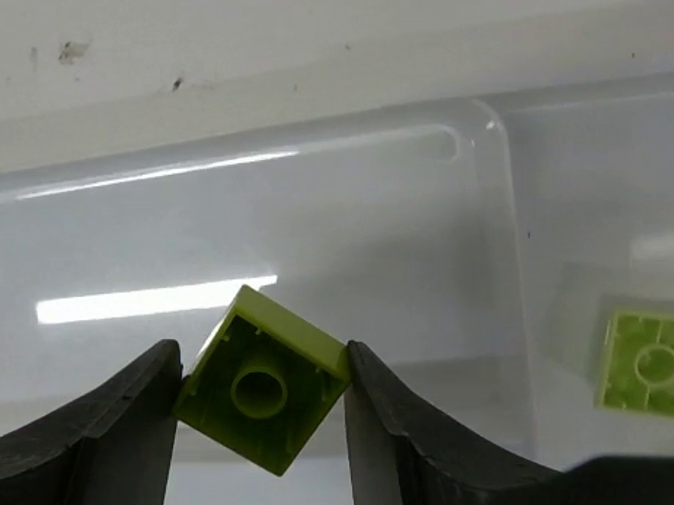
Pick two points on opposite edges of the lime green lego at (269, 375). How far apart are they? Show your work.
Actual size ≈ 3.6 cm
Edge pixels: (226, 446), (304, 320)
Apparent size = sqrt((304 - 226)^2 + (446 - 320)^2) = 148 px
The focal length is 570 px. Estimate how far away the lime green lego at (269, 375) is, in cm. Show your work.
Depth = focal length * actual size / apparent size = 570 * 3.6 / 148 = 13.9 cm
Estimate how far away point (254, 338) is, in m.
0.144
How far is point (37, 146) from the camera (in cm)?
21.5
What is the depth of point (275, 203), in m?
0.203
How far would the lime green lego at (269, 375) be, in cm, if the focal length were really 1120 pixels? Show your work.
Depth = focal length * actual size / apparent size = 1120 * 3.6 / 148 = 27.2 cm
